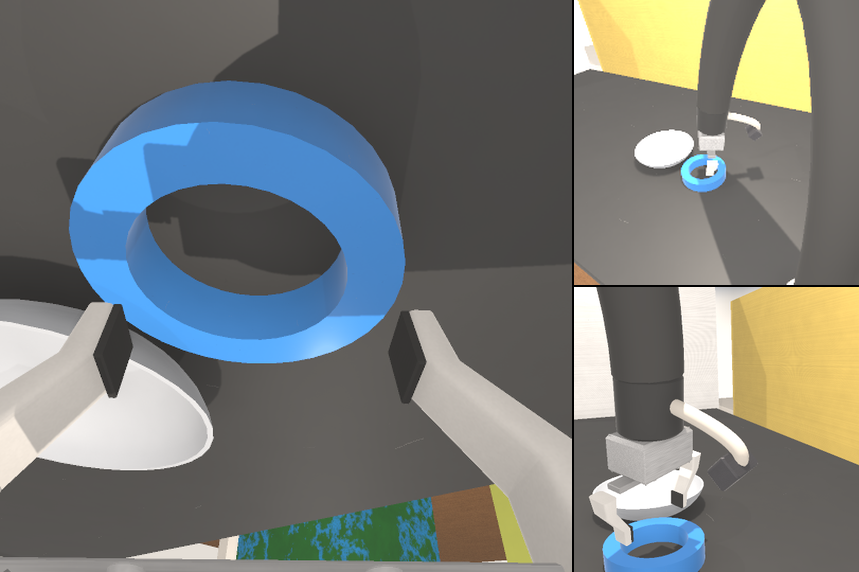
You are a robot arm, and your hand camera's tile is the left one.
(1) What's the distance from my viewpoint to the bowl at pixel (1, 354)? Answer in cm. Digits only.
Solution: 23.8
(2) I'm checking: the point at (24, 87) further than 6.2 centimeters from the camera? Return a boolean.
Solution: true
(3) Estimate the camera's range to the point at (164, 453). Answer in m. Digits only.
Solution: 0.265
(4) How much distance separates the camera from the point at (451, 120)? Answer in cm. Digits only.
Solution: 12.6
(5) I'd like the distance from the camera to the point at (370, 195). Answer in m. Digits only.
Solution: 0.119
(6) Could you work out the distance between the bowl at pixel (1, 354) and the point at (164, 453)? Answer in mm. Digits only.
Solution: 111
